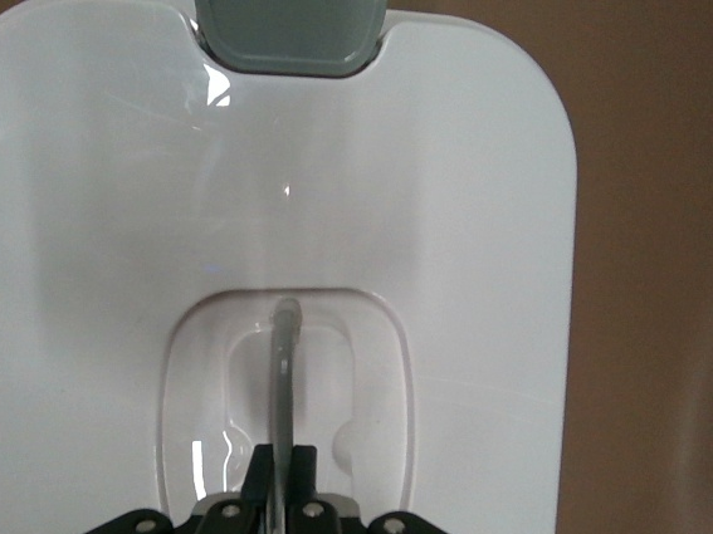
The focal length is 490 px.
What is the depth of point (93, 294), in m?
0.168
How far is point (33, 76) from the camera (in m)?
0.160
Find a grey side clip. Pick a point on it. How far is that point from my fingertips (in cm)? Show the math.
Where the fingertips would meet: pixel (283, 491), depth ≈ 16.4 cm
Grey side clip: pixel (326, 38), depth ≈ 16.5 cm
Ahead = object depth - fingertip depth = 16.5 - 16.4 = 0.1 cm
Right of the fingertips ≈ 1.4 cm
Down from the fingertips ≈ -15.4 cm
Total distance = √(ahead² + right² + down²) = √(0.1² + 1.4² + (-15.4)²) = 15.5 cm
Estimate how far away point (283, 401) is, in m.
0.164
